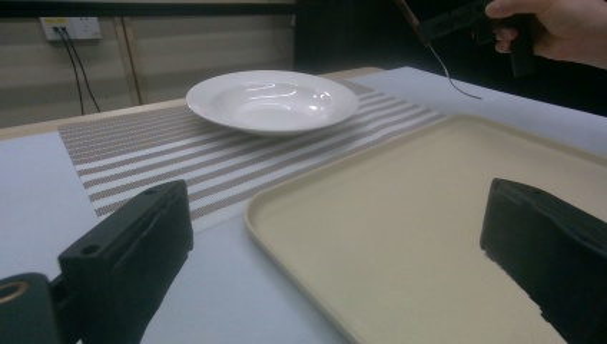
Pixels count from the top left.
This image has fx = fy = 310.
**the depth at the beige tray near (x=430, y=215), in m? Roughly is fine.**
roughly 0.26 m

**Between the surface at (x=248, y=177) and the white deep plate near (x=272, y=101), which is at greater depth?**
the white deep plate near (x=272, y=101)

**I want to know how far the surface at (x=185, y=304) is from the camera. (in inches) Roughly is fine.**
roughly 7 in

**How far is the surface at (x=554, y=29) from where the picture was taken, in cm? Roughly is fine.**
roughly 35 cm

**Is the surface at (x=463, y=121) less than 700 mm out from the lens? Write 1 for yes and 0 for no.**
1

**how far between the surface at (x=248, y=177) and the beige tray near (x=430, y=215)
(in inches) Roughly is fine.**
roughly 7 in

